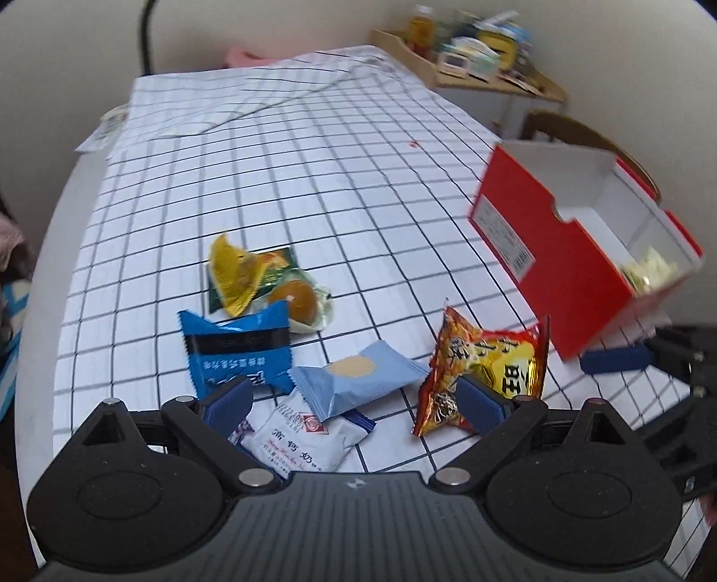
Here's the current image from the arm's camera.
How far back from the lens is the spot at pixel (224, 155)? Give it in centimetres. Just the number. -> 43.1
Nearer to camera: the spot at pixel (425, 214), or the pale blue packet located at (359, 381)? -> pale blue packet located at (359, 381)
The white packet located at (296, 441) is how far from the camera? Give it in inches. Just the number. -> 8.0
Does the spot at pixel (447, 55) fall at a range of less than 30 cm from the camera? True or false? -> false
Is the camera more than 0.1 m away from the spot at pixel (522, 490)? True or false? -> false
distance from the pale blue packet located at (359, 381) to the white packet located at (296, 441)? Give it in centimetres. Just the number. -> 5.8
